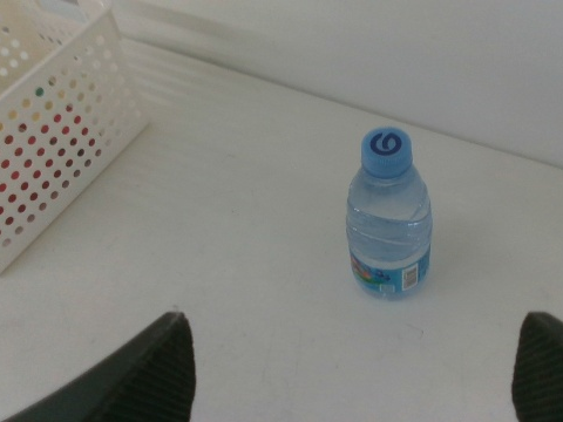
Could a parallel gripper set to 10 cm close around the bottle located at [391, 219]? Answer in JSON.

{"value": true}

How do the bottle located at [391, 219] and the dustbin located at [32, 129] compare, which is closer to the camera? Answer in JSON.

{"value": "bottle"}

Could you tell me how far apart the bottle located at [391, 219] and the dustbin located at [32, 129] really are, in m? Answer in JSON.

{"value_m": 0.328}

